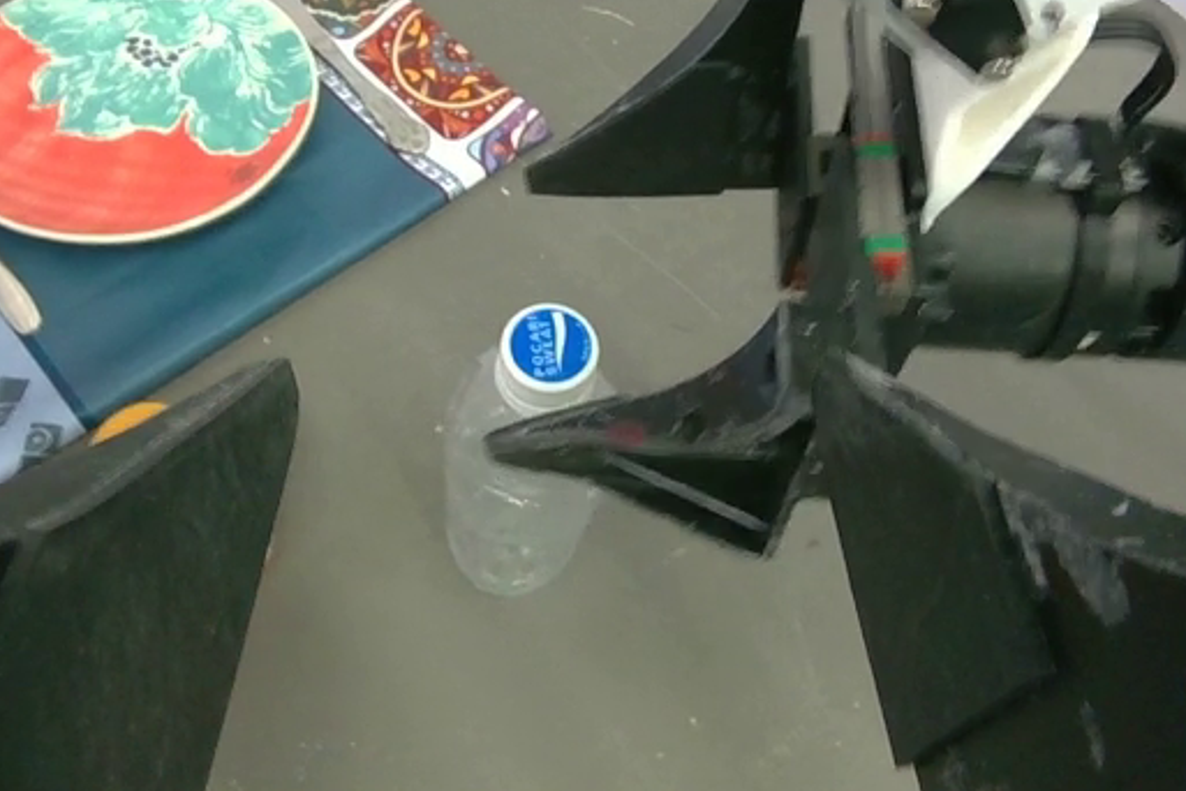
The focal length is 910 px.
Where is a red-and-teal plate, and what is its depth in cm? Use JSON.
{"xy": [128, 100], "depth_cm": 55.1}
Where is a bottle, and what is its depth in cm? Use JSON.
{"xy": [514, 521], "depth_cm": 35.2}
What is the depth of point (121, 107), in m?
0.547
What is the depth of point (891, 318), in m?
0.175
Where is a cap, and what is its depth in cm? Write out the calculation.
Location: (549, 343)
Opposite edges: (498, 358), (597, 358)
Size in the image = 597 − 498 = 99 px
True size ≈ 3.0 cm
Depth = focal length × true size / size in the image = 910 × 3.0 / 99 = 27.6 cm
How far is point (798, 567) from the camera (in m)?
0.456
